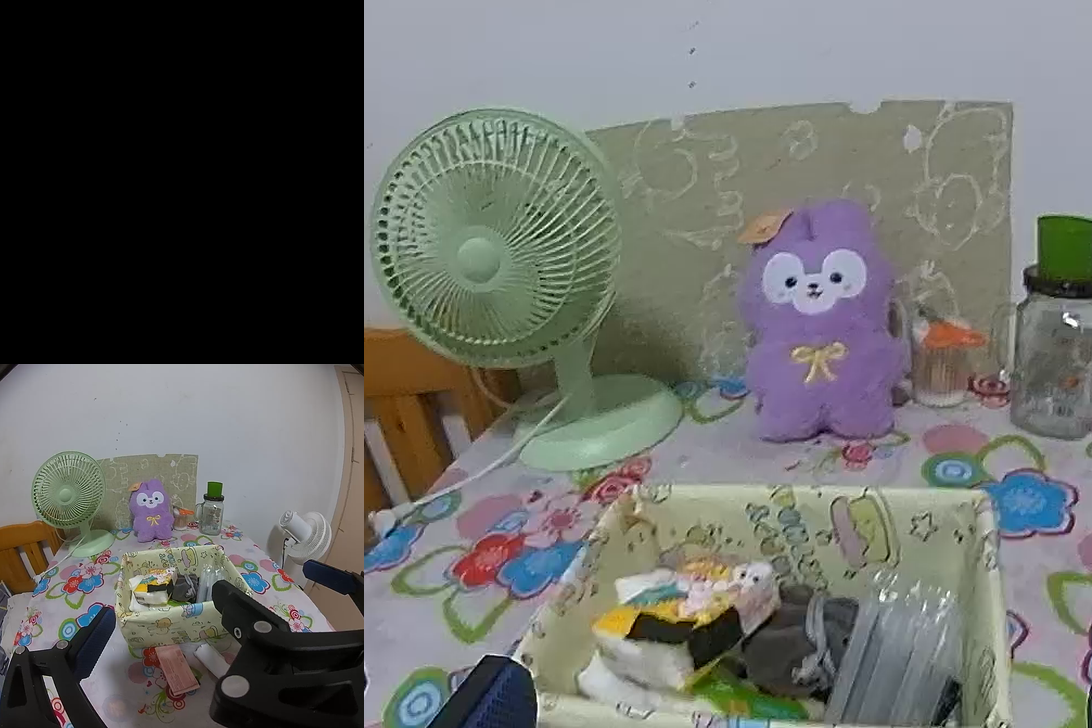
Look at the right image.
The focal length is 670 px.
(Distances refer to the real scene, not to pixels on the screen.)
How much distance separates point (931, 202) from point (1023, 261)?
0.107 metres

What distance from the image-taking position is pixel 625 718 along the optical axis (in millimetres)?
209

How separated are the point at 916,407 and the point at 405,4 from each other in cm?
73.2

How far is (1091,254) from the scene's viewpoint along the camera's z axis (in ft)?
1.546

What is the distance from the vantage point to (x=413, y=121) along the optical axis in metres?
0.692

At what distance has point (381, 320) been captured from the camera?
792 mm

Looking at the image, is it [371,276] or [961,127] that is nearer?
[961,127]

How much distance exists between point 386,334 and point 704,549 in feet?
1.987

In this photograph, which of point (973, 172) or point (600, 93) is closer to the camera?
point (973, 172)

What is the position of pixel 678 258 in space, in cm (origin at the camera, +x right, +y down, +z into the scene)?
(-5.3, -11.0, 69.3)

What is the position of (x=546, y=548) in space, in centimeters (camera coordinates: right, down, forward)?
(-14.1, 13.6, 48.3)

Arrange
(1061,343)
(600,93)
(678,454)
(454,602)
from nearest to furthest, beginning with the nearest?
(454,602) < (1061,343) < (678,454) < (600,93)

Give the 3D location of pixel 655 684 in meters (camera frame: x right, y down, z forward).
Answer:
(-0.032, 0.128, 0.248)

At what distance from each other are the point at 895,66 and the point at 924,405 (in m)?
0.328

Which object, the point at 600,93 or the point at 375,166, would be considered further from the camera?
the point at 375,166

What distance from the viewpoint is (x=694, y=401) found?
27.15 inches

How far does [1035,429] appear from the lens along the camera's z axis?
53.3 centimetres

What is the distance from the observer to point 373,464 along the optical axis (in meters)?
0.897

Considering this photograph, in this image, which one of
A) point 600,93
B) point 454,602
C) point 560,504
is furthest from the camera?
point 600,93

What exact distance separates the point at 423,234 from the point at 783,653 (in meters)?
0.409

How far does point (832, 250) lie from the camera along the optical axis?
1.940ft

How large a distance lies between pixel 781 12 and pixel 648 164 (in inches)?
7.96

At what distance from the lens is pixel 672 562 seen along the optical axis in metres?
0.366
